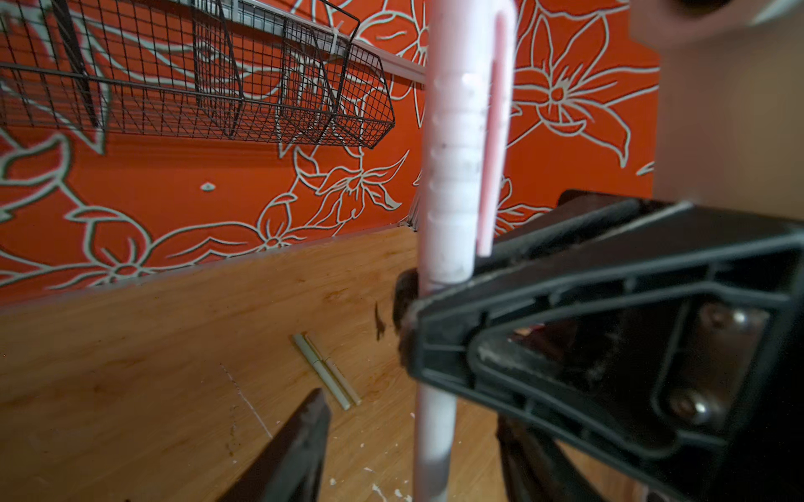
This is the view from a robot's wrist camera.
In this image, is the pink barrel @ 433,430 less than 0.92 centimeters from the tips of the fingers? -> No.
